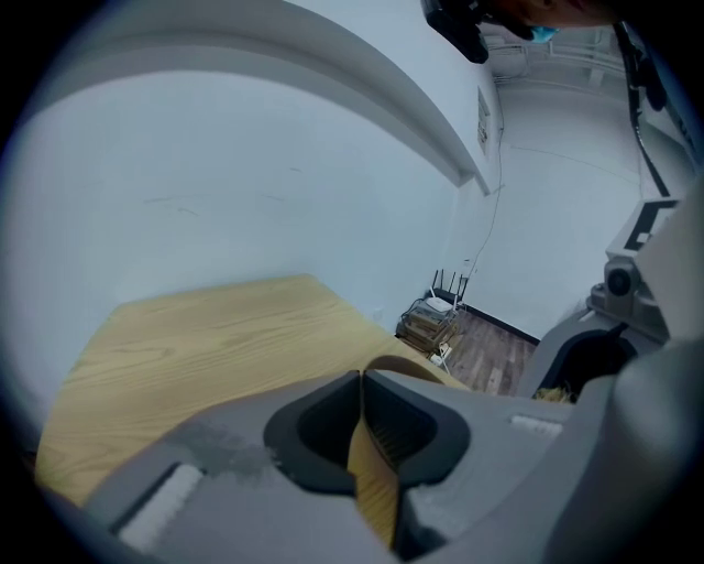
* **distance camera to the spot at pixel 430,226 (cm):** 95.4
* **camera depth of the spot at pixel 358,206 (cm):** 56.0
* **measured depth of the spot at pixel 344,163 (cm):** 46.1
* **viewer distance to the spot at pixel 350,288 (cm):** 68.5
